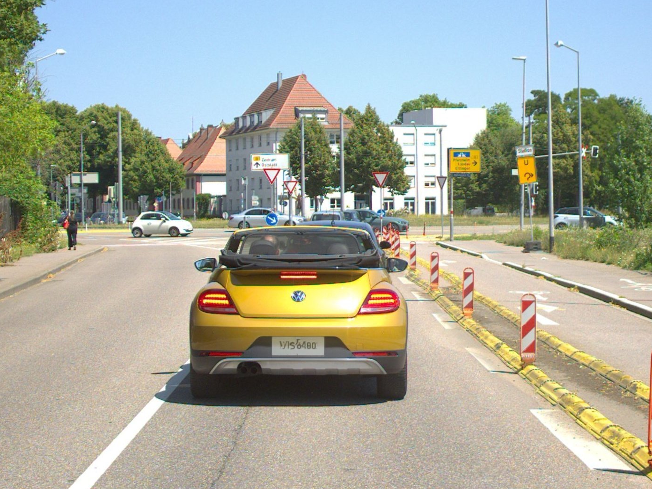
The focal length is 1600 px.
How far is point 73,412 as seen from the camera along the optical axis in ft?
42.4

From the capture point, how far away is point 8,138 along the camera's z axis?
3048cm

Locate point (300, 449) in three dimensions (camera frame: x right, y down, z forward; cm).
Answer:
(-17, 137, 1075)

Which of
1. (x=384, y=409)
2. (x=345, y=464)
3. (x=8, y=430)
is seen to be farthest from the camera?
(x=384, y=409)

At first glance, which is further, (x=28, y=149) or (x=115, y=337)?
(x=28, y=149)

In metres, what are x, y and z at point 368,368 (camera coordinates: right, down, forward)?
(0.32, 0.94, 12.15)

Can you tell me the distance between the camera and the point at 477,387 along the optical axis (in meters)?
14.7

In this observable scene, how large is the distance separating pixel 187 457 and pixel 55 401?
3.65 metres

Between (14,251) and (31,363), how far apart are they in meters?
27.0

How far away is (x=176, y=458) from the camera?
1046 cm

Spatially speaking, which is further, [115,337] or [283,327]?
[115,337]

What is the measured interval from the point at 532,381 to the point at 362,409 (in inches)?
117

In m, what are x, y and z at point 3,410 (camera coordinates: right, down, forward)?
(-2.64, 1.35, 13.19)

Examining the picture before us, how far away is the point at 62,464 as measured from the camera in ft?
33.7

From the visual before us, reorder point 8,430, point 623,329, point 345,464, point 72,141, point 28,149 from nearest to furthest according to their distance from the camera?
1. point 345,464
2. point 8,430
3. point 623,329
4. point 28,149
5. point 72,141

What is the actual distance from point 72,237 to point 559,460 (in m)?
50.7

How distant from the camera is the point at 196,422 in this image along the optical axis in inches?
479

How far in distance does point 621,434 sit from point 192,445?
2.91 m

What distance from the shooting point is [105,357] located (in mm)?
17837

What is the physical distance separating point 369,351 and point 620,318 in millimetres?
12507

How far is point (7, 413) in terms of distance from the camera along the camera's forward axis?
42.8ft

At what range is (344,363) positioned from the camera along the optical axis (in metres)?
11.9
